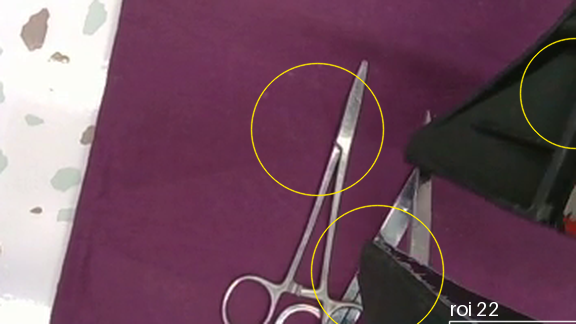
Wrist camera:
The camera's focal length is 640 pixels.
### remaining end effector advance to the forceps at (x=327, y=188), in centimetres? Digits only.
10.6

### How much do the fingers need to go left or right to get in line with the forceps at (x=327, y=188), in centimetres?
right 6.5

